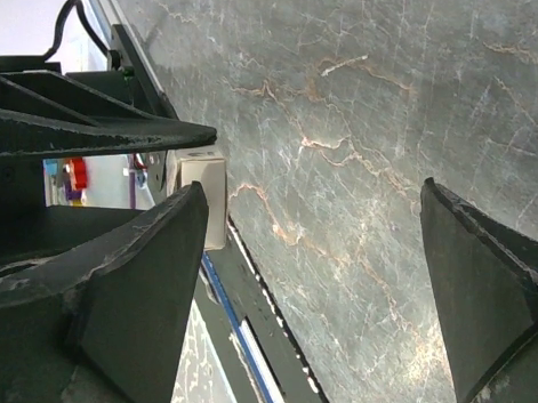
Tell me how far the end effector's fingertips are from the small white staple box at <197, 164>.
0.04 m
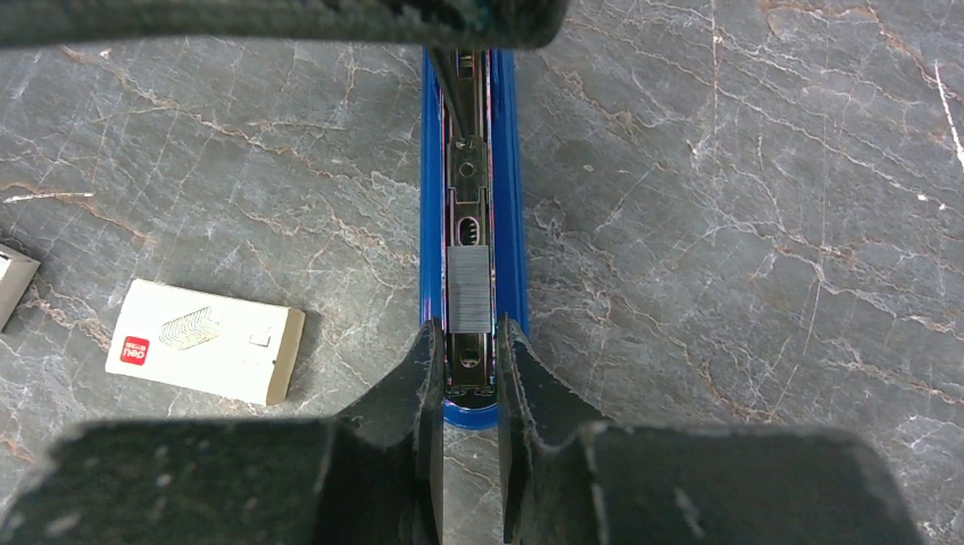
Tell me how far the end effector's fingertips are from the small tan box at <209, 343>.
0.08 m
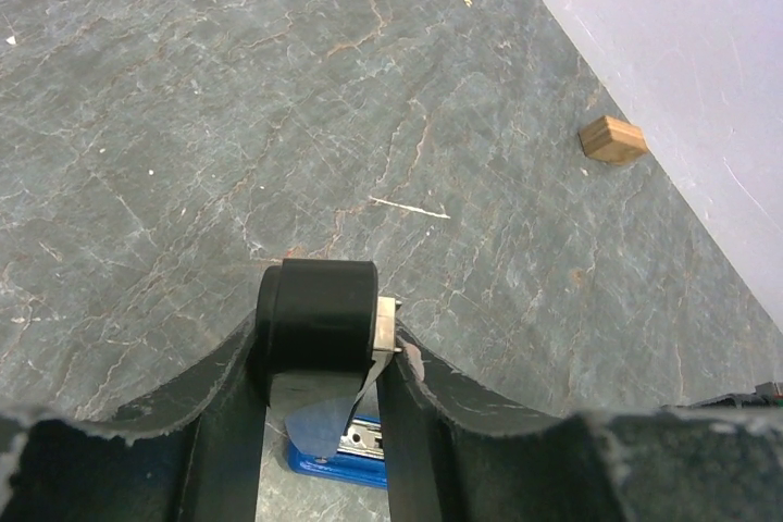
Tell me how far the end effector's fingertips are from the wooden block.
0.43 m
